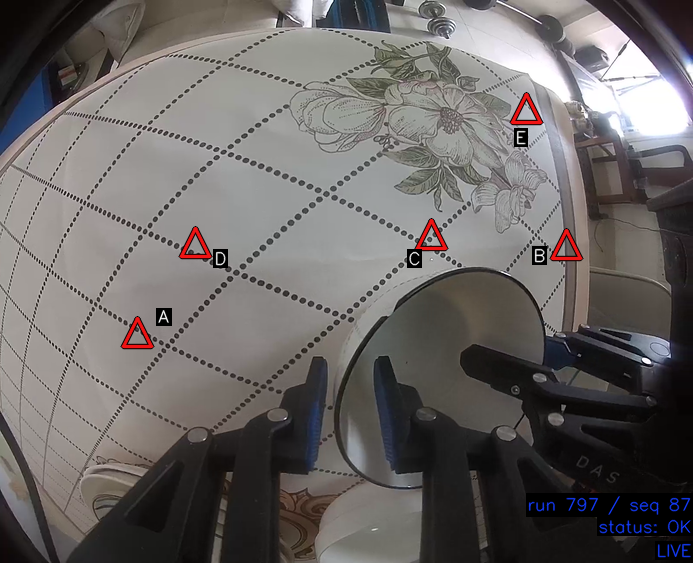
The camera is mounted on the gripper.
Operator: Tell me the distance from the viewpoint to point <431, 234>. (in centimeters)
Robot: 15.1 centimeters
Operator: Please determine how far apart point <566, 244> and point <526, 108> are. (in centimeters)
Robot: 13.0 centimeters
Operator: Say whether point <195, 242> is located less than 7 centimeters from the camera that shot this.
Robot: no
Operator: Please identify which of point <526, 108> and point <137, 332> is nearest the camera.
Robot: point <137, 332>
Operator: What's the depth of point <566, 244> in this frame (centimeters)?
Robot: 18.1 centimeters
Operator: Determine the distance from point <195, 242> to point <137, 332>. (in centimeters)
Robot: 6.9 centimeters
